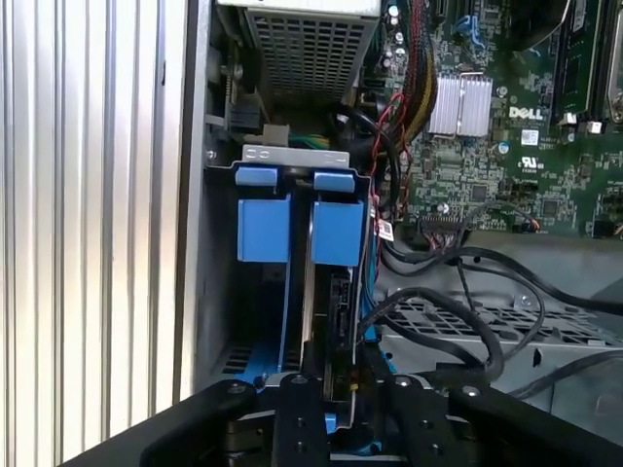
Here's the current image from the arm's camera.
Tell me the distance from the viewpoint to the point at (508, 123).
29.3 centimetres
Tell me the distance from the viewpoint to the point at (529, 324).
26.8 centimetres
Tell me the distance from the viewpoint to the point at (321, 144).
23.5 centimetres
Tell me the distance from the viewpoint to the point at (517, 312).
29.7 centimetres
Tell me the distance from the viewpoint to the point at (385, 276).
31.3 centimetres
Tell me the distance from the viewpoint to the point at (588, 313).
28.2 centimetres
